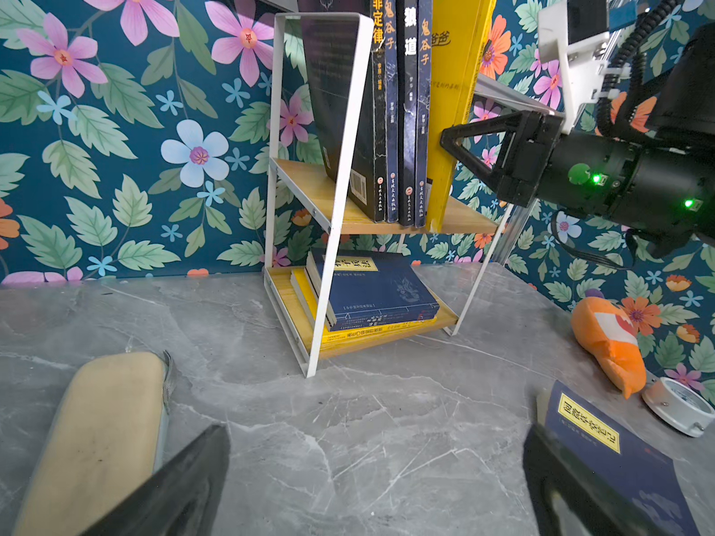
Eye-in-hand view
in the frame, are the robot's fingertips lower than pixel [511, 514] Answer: no
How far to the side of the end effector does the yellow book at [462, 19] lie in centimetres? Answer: right 7.9 cm
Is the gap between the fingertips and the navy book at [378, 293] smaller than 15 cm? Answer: no
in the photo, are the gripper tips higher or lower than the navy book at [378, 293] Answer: lower
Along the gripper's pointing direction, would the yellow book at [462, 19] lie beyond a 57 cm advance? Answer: no
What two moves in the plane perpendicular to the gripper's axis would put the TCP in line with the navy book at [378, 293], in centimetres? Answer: right 0.6 cm / down 14.2 cm
